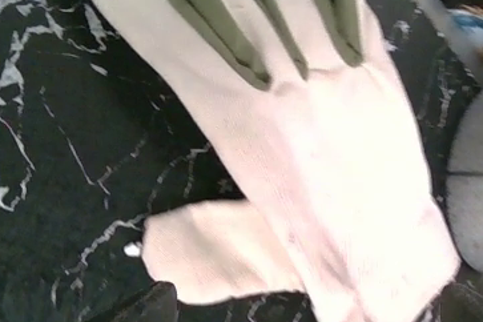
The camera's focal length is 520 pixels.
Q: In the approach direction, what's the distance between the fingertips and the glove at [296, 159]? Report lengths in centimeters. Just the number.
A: 10.0
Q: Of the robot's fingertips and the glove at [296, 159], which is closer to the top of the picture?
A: the glove at [296, 159]
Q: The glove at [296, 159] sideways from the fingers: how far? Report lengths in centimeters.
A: 0.7 left
